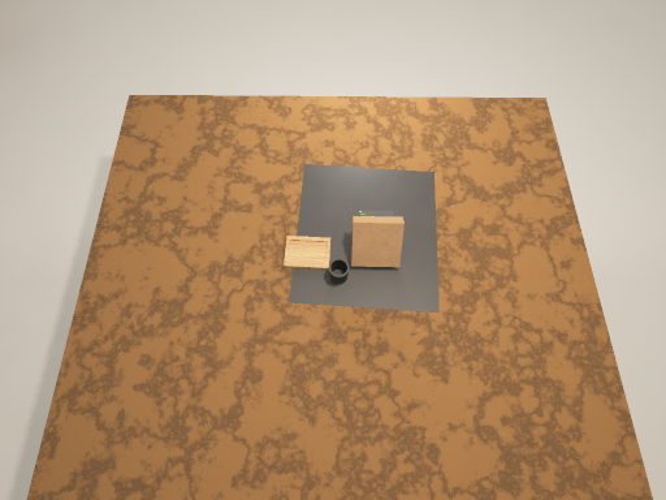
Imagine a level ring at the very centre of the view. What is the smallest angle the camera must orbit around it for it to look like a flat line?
Approx. 65 deg
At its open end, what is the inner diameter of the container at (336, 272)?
Approx. 1.4 in
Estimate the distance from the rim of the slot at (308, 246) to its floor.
Approx. 0.2 in
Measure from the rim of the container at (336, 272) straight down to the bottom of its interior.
Approx. 1.9 in
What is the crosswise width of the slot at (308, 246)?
Approx. 1.3 in
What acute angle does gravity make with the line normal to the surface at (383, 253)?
Approx. 56 deg
